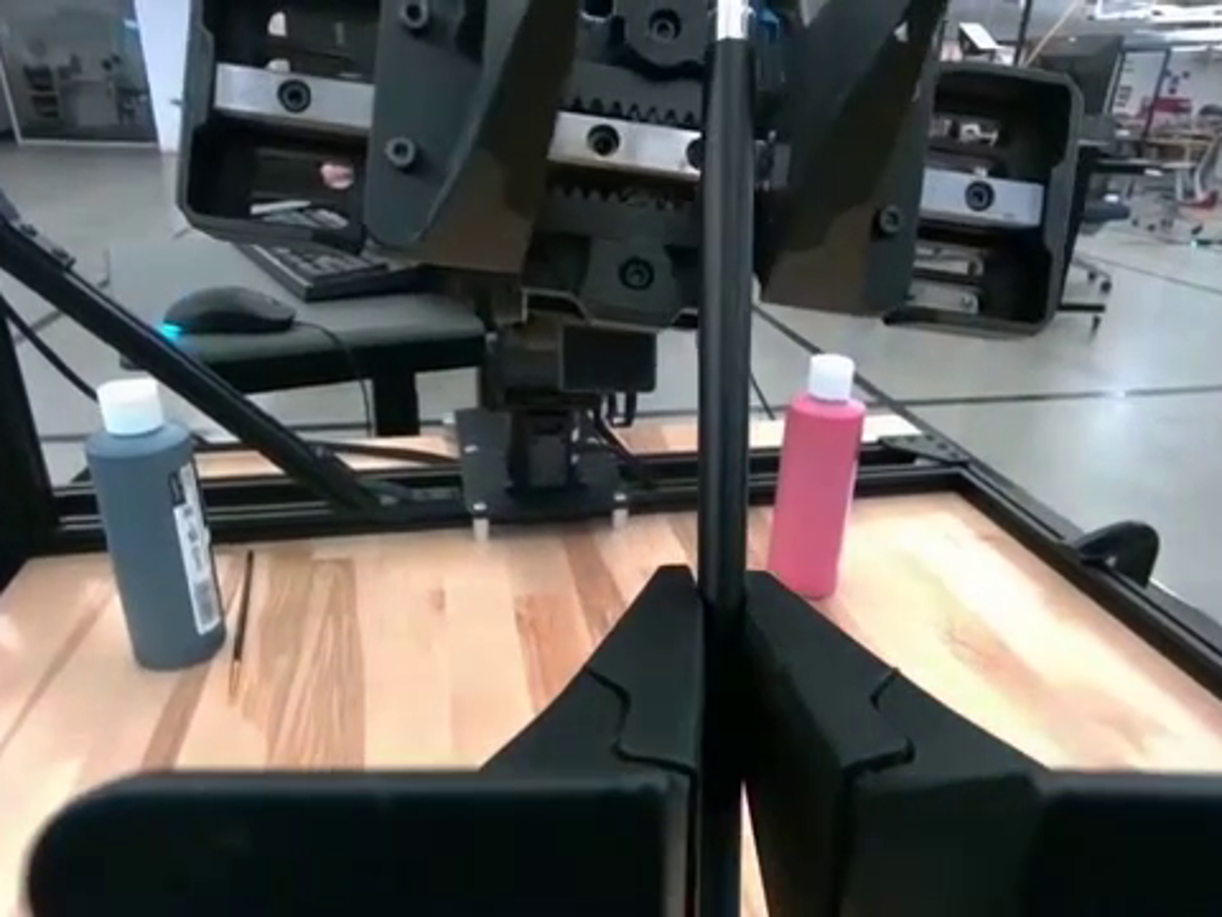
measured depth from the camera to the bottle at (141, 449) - 42.0 cm
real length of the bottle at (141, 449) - 16.5 cm
